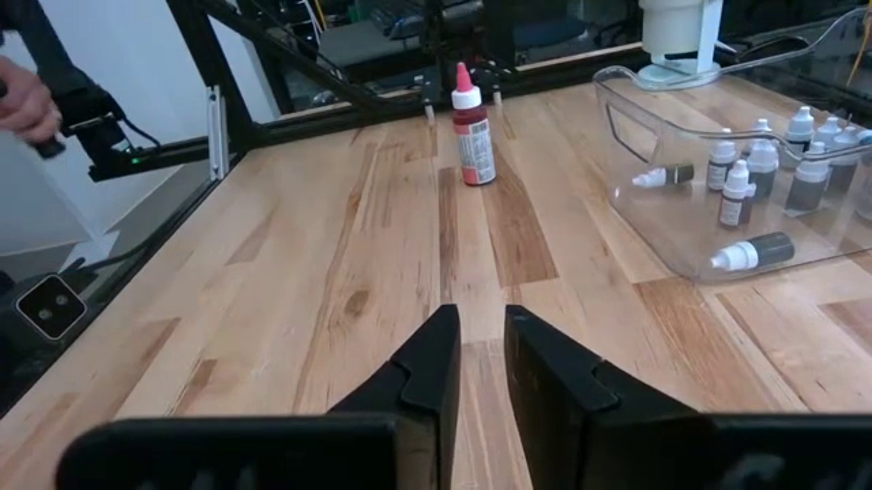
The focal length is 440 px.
**Question:** Is the small bottle located at (470, 113) on the gripper's line, within 5 centimetres? Yes or no?
**Answer:** Yes

**Question:** remaining TCP advance to the small bottle located at (470, 113)? Answer in cm. Round it. Leave out the unit.
**Answer:** 35

